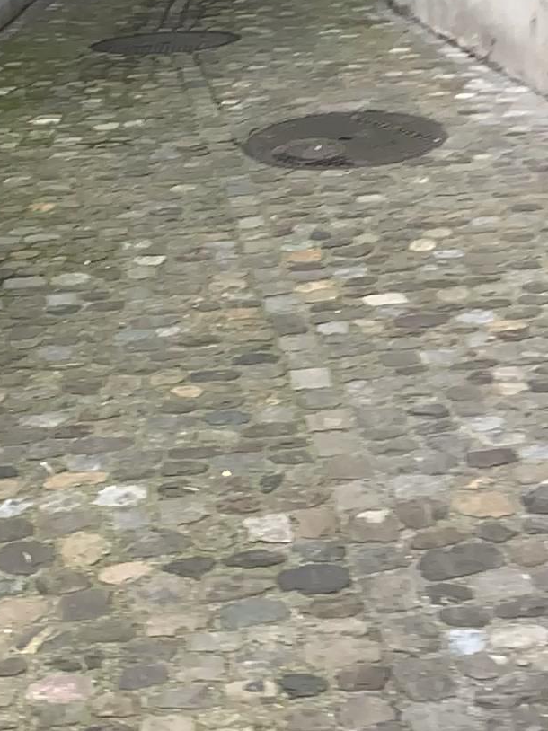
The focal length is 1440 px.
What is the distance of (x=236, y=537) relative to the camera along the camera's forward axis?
264 centimetres

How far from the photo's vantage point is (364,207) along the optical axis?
4.29m

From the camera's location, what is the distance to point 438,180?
14.7 ft

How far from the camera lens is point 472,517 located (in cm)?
266

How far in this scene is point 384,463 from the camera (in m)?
2.86

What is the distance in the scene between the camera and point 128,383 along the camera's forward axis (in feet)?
10.7

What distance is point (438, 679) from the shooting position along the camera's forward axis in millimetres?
2246

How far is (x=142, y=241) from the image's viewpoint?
13.6 ft
